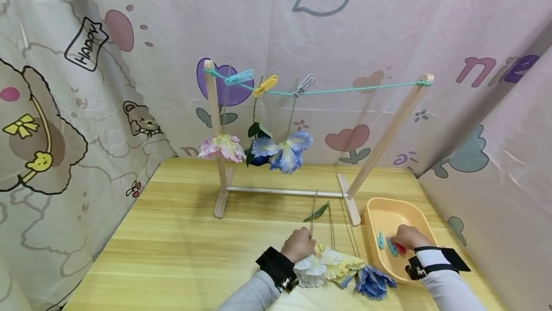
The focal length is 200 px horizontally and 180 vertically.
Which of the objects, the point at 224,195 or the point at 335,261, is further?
the point at 224,195

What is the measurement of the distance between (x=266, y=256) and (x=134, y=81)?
57.0 cm

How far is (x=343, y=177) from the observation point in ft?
2.385

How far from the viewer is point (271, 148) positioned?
1.628 feet

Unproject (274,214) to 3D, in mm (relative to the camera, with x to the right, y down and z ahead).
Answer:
(5, 201, 611)

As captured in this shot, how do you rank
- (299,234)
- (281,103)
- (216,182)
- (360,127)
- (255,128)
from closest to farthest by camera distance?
(255,128) → (299,234) → (281,103) → (360,127) → (216,182)

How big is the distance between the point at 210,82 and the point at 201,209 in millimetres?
428

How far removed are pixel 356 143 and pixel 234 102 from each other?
44.4 cm

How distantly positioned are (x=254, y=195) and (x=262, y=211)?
74 millimetres

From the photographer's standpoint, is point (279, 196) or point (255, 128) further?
point (279, 196)

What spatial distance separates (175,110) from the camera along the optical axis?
56.7 cm

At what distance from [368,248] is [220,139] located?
516 millimetres

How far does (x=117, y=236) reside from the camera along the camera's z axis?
1.739 feet

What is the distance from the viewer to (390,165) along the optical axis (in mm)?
799

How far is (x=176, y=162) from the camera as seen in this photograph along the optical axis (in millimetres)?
770

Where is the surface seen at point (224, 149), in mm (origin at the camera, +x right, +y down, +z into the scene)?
(-109, -17, 448)

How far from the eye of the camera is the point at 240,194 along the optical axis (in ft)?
2.195

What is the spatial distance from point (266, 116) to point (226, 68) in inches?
7.11

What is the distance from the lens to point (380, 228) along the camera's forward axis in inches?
23.68

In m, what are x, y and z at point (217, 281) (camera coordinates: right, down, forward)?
(-0.130, 0.326, 0.462)

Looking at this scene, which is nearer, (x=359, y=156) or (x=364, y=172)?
(x=364, y=172)

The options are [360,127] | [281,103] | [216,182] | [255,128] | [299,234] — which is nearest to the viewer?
[255,128]

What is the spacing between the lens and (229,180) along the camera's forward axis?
70.6 cm
